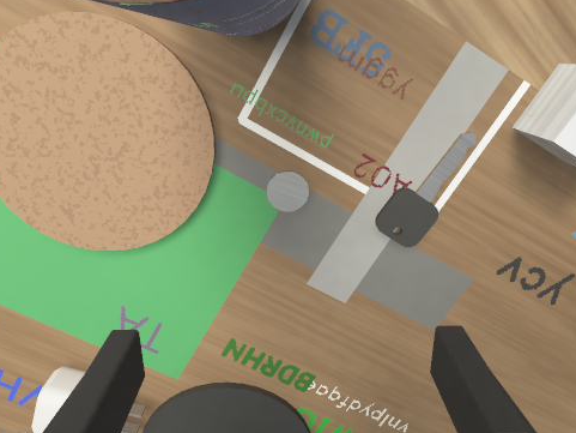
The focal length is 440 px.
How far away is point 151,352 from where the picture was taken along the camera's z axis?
0.718 feet

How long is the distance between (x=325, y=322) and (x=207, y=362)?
2.46 inches

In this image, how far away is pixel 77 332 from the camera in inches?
8.43

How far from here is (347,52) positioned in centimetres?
17.0

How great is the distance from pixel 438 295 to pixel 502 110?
89 millimetres

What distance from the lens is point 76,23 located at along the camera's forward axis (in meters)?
0.16

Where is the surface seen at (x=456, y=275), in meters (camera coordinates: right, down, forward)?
(0.080, 0.028, 0.206)

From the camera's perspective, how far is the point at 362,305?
8.32 inches

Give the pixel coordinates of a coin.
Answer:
(288, 191)

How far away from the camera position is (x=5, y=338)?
0.704 ft

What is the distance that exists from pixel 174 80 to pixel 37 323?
13.4 centimetres

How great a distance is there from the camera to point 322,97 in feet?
0.58

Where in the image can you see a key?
(418, 203)

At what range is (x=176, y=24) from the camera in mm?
166

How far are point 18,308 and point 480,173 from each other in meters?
0.22

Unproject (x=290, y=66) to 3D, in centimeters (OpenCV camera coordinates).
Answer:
(0.1, -5.9, 17.2)

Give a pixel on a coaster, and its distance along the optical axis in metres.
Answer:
[91,131], 0.176 metres
